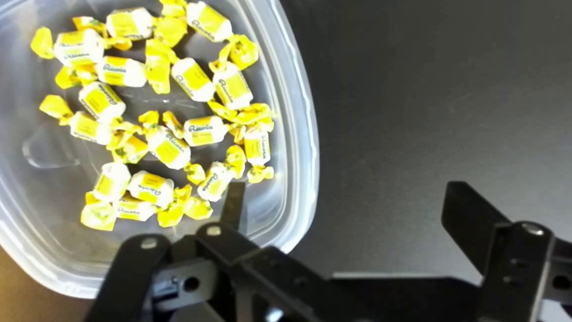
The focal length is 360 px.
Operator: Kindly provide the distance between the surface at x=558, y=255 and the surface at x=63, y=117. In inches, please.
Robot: About 10.5 inches
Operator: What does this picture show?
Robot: It shows a clear plastic container holding yellow and white wrapped candies on a dark surface, with a black gripper in front.
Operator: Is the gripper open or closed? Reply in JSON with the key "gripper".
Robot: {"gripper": "open"}
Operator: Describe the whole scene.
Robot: A translucent plastic container with many yellow and white twist-wrapped candies sits on the left side of a dark surface. The black jaws of a gripper reach in from the bottom, one of them over the container's edge and the other at the right. The rest of the dark surface is mostly empty.
